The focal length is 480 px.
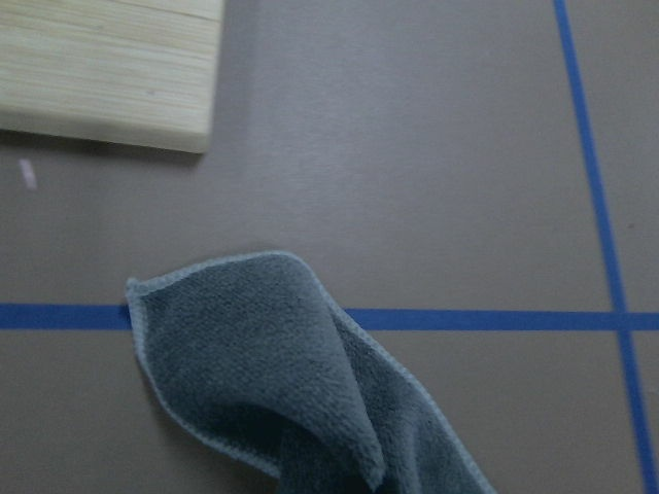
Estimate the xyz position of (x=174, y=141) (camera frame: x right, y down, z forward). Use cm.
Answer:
(-6.9, -4.6, 21.2)

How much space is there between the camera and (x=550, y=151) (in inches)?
11.10

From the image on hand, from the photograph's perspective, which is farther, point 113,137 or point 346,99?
point 346,99

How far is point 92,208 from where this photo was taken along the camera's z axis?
0.20 meters

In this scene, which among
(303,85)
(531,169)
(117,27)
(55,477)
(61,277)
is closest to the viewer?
(55,477)

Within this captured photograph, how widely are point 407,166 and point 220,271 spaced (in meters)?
0.11

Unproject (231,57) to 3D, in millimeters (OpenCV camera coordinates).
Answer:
(-51, -96, 242)

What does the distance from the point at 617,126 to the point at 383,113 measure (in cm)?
16.2

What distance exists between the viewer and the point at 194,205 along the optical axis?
0.702 ft

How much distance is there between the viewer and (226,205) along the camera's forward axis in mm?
218

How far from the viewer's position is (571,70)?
30.8 cm

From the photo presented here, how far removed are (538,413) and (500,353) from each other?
3.3 centimetres

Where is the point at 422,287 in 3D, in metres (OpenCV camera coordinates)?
(0.045, 0.021, 0.233)

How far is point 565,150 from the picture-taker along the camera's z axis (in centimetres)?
28.6

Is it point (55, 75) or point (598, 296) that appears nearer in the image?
point (55, 75)

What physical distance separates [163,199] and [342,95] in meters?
0.11

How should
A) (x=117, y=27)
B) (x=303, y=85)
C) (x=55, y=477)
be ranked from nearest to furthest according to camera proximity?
(x=55, y=477), (x=117, y=27), (x=303, y=85)

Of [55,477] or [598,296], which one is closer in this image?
[55,477]

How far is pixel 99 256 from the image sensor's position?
19.7 cm

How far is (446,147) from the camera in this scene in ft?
0.86

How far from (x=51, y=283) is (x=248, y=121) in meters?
0.11

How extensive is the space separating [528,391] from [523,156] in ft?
0.43

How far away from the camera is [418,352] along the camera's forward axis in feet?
0.73
